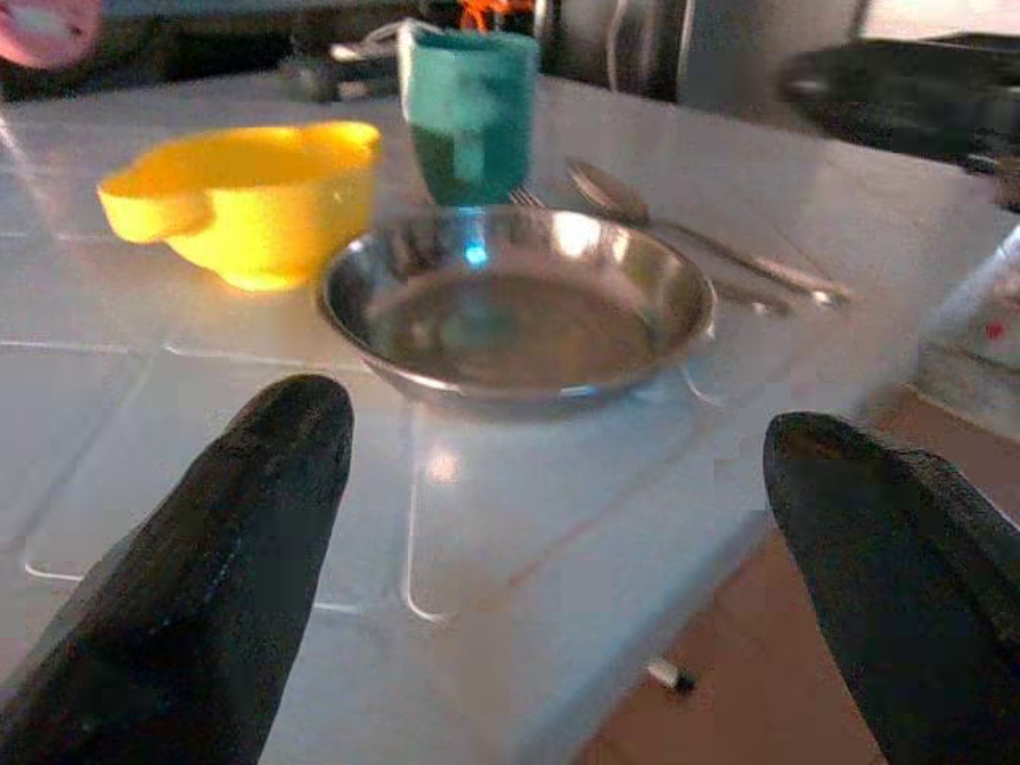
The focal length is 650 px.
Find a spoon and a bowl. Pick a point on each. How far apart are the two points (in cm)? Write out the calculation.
Spoon: at (609, 190), depth ≈ 40.6 cm
Bowl: at (247, 193), depth ≈ 27.1 cm
Offset in the image plane ≈ 17.6 cm
Depth offset = 40.6 - 27.1 = 13.5 cm
Straight-line distance = √(offset in the image plane² + depth offset²) = √(17.6² + 13.5²) = 22.2 cm
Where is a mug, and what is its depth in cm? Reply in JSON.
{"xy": [466, 112], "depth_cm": 35.2}
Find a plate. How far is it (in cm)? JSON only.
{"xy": [520, 311], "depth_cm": 30.3}
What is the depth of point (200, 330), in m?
0.290
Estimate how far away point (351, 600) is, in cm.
17.7
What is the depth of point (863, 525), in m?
0.077
